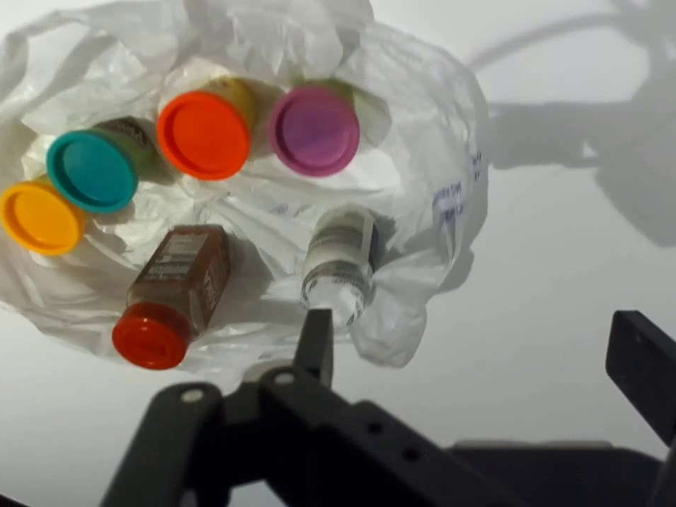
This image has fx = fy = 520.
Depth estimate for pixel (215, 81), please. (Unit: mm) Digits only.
316
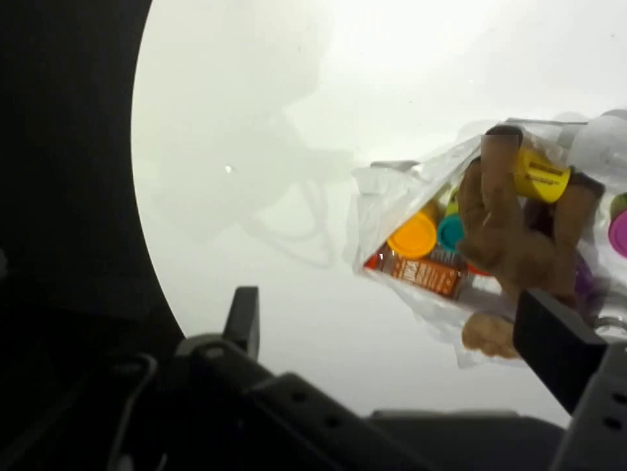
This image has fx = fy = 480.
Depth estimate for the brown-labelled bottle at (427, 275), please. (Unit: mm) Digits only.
507
